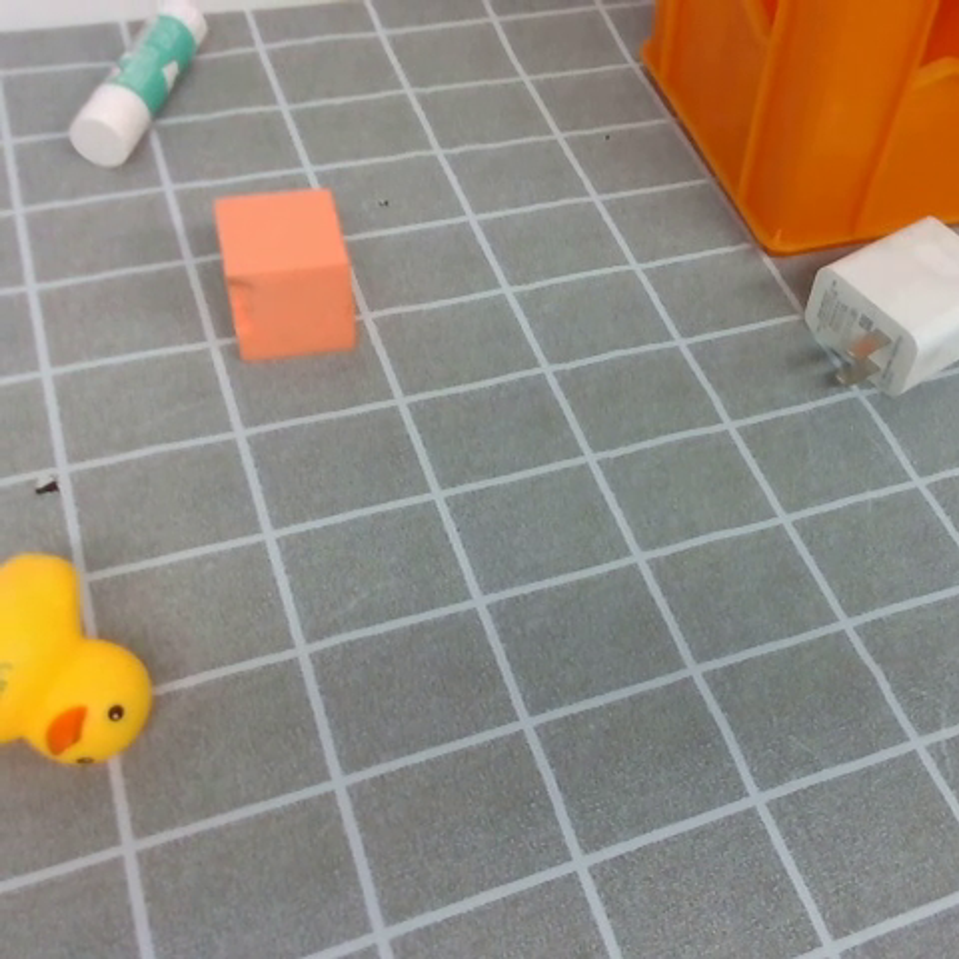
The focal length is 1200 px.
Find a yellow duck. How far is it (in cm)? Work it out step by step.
Position in the image: (72, 690)
Endpoints: (75, 580), (75, 762)
Size in pixels = 762 - 580 = 182 px
True size ≈ 4.3 cm
Distance from the camera = focal length × true size / size in pixels = 1200 × 4.3 / 182 = 28.4 cm
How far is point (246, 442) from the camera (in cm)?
36.6
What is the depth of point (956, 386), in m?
0.419
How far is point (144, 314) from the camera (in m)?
0.394
